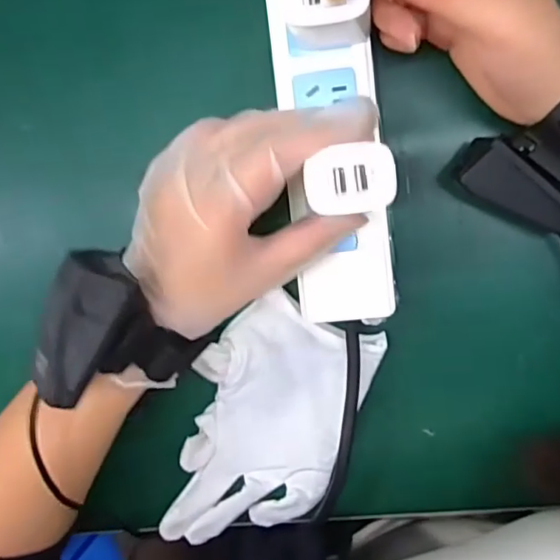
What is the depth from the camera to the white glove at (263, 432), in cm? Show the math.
Edges: (270, 291), (218, 534)
True size across the view ≈ 15.3 cm
Size in the image = √((270 - 218)² + (534 - 291)²) = 249 px
Focal length ≈ 570 px
Distance from the camera = focal length · true size / size in the image = 570 · 15.3 / 249 = 35.0 cm
